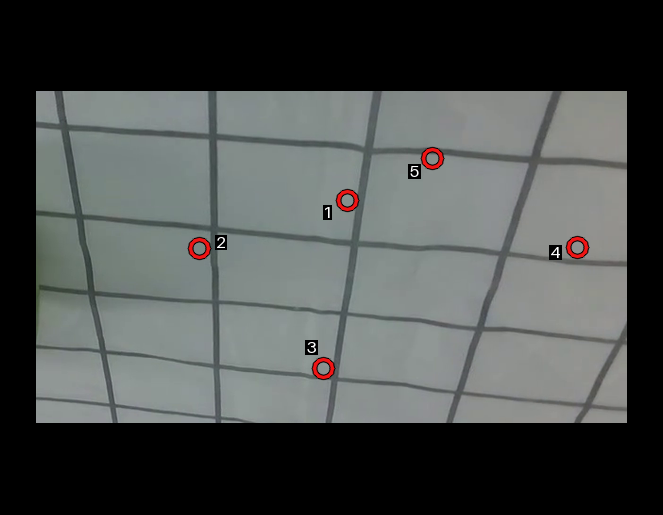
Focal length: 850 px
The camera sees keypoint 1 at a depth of 28.1 cm.
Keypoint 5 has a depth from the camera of 26.7 cm.
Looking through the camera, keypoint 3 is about 34.7 cm away.
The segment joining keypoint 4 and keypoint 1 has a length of 7.6 cm.
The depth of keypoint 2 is 30.0 cm.
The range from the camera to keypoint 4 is 29.3 cm.
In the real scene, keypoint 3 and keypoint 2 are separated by 8.0 cm, point to point.
